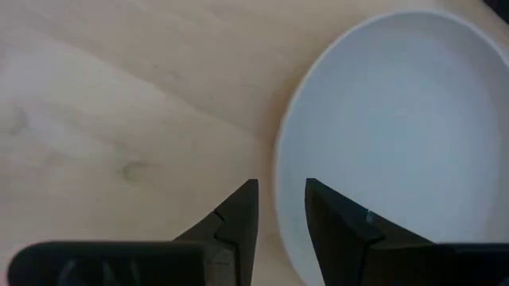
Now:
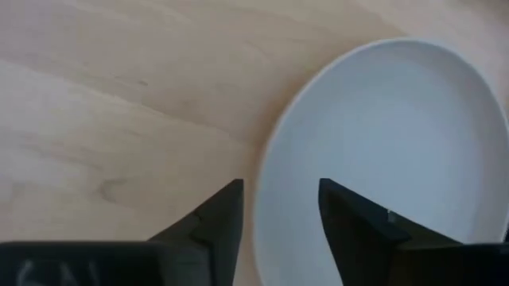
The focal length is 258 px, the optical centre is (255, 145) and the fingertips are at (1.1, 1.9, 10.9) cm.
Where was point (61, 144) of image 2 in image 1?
[97, 123]
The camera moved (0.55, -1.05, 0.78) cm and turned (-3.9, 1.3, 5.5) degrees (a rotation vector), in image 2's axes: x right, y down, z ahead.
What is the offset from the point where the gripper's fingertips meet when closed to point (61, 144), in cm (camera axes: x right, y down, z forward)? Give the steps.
Same point in image 1: (97, 123)
Lens distortion: small
With the camera's turn undone = (97, 123) rotated by (3.9, -1.3, -5.5) degrees = (86, 121)
Parallax in x = 86 - 61 = 25 px
Pixels from centre = 86 - 255 = -169 px
Depth = (focal length · move right - pixels from centre · move ahead) / parallax = (258 · 0.55 - (-169) · 0.78) / 25 = (141.9 - (-131.82)) / 25 = 273.72 / 25 = 10.9 cm
Right of the camera = (x - centre x) · depth / focal length = (61 - 255) · 10.9 / 258 = -8.2 cm
Down from the camera = (y - centre y) · depth / focal length = (144 - 145) · 10.9 / 258 = 0.0 cm
Offset = (right, down, depth) - fingertips = (-8.2, 0.0, 10.9) - (1.1, 1.9, 10.9) = (-9.3, -1.9, 0.0) cm
Between the fingers? no
